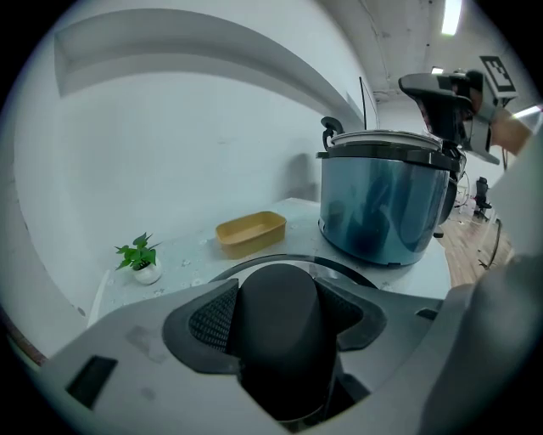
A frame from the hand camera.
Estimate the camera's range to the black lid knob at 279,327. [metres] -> 0.064 m.
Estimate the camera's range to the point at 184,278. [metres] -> 0.226 m.
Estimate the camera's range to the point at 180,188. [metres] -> 0.371 m.
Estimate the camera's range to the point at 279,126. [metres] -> 0.588 m.
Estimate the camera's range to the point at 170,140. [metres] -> 0.306 m.
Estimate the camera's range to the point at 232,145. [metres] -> 0.456 m.
